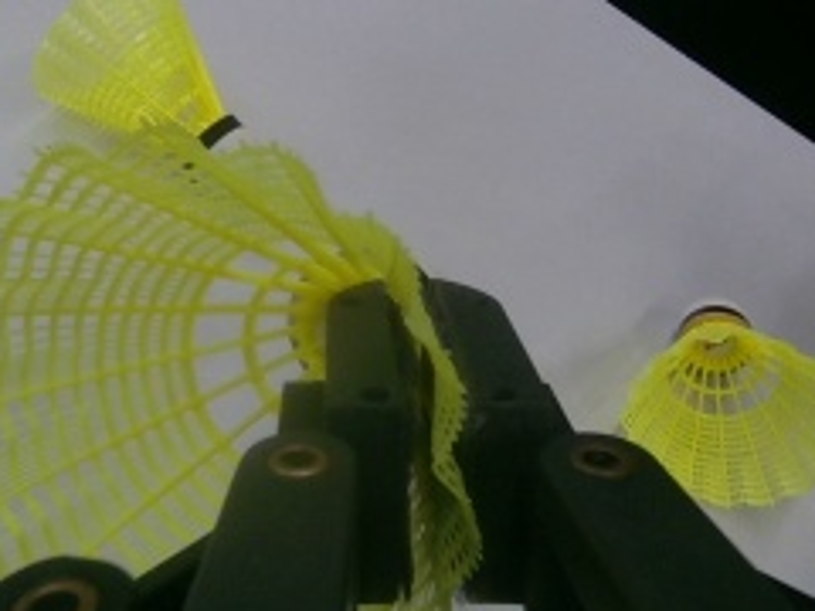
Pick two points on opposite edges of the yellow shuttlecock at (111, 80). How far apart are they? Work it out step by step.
Real size: about 5.1 cm
Edge pixels: (62, 103), (194, 42)
Size in pixels = sqrt((194 - 62)^2 + (103 - 42)^2) = 145 px
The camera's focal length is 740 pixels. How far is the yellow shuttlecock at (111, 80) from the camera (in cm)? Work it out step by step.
Depth = focal length * real size / size in pixels = 740 * 5.1 / 145 = 26.0 cm
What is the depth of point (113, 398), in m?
0.157
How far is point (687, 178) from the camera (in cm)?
38.1
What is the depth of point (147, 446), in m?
0.160
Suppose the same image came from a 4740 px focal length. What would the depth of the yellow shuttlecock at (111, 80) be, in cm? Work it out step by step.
Depth = focal length * real size / size in pixels = 4740 * 5.1 / 145 = 166.7 cm
